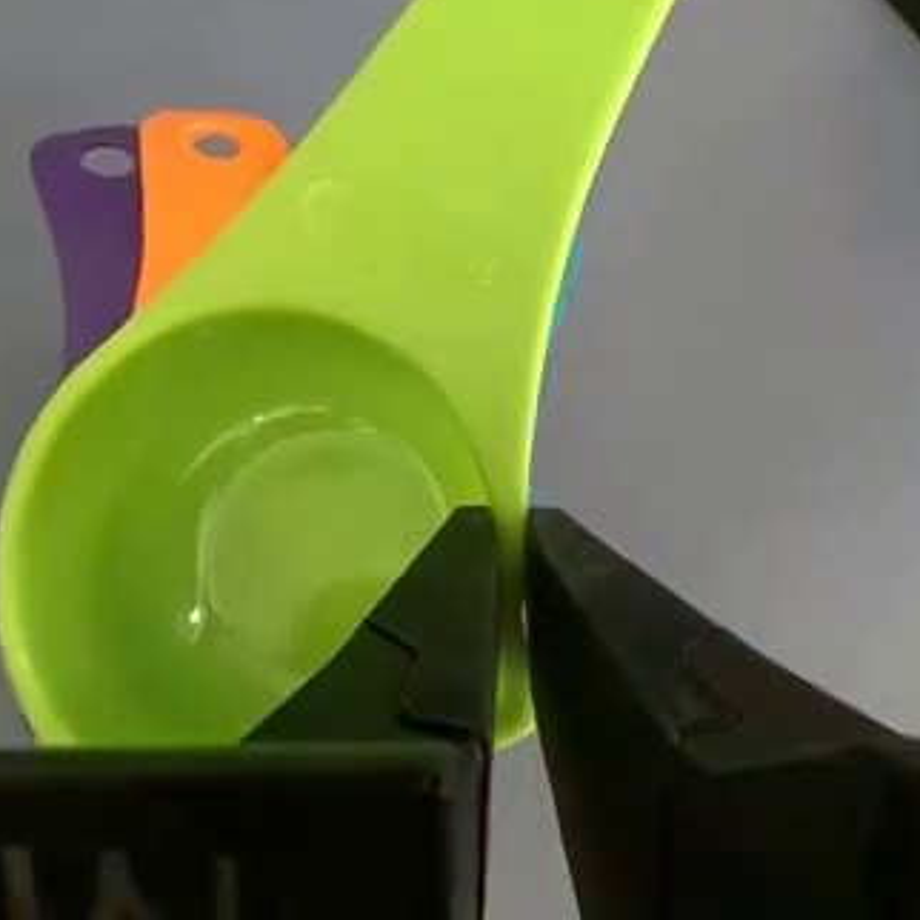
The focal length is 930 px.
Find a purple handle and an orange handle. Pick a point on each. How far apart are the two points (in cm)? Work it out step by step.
Purple handle: pixel (87, 195), depth ≈ 17.2 cm
Orange handle: pixel (212, 152), depth ≈ 17.4 cm
Gap in the image plane ≈ 2.4 cm
Depth gap = 17.4 - 17.2 = 0.2 cm
Total distance = √(gap in the image plane² + depth gap²) = √(2.4² + 0.2²) = 2.4 cm
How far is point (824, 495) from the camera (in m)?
0.280
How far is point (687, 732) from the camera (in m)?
0.059
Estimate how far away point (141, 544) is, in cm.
12.5
